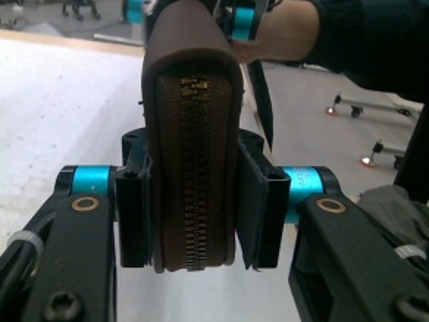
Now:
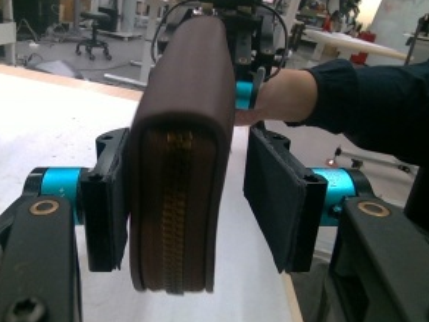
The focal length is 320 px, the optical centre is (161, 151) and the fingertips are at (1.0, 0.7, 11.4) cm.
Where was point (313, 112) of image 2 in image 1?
[314, 48]
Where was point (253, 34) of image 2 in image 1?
out of view
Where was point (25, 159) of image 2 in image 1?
[12, 121]
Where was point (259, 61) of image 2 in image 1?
out of view
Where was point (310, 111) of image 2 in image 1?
[311, 47]
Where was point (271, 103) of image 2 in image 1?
[269, 39]
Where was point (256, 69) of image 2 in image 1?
out of view
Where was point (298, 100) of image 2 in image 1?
[299, 35]
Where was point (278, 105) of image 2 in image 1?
[277, 40]
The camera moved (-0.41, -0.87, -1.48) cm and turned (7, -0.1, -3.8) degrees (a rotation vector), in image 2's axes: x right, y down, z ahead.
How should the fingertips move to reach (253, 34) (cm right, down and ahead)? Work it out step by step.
In image 1: out of view, so can't triangulate
Estimated depth ≈ 23.7 cm
Right of the camera = (x − centre x) × depth / focal length = (253 − 161) × 23.7 / 320 = 6.8 cm
Down from the camera = (y − centre y) × depth / focal length = (34 − 151) × 23.7 / 320 = -8.7 cm
From the fingertips = (right, down, depth) − fingertips = (6.8, -8.7, 23.7) − (1.0, 0.7, 11.4) = (5.8, -9.4, 12.3) cm
Would closing now pinch that exact spot? no
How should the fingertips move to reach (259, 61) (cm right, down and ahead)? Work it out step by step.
In image 1: out of view, so can't triangulate
Estimated depth ≈ 23.5 cm
Right of the camera = (x − centre x) × depth / focal length = (259 − 161) × 23.5 / 320 = 7.2 cm
Down from the camera = (y − centre y) × depth / focal length = (61 − 151) × 23.5 / 320 = -6.6 cm
From the fingertips = (right, down, depth) − fingertips = (7.2, -6.6, 23.5) − (1.0, 0.7, 11.4) = (6.2, -7.3, 12.1) cm
Would closing now pinch that exact spot? no
